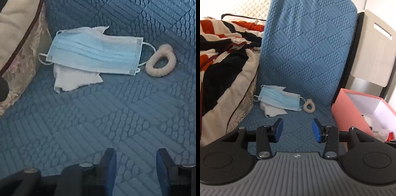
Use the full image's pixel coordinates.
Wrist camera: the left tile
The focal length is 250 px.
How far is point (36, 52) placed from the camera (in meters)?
0.495

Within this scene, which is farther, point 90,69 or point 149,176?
point 90,69

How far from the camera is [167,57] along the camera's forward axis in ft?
1.476

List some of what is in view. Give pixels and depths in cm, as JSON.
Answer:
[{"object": "blue seat", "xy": [117, 118], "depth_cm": 37.7}]

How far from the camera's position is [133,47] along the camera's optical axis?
18.94 inches

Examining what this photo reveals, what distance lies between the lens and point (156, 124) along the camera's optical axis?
0.350 m

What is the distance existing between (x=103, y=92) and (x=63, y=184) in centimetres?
35.2

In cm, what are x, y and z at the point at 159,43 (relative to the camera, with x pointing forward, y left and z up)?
(47.2, -11.7, 10.6)

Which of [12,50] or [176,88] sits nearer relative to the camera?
[176,88]

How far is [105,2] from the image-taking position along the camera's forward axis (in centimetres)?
46.2

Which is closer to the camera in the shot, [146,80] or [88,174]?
[88,174]

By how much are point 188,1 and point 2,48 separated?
332 mm

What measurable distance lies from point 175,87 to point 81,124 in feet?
0.534

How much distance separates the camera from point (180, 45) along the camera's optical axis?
0.452 meters

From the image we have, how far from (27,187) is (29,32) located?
438 millimetres

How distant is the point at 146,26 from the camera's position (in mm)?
462

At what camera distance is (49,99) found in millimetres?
434

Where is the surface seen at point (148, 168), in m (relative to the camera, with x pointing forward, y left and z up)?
(0.298, -0.061, -0.087)
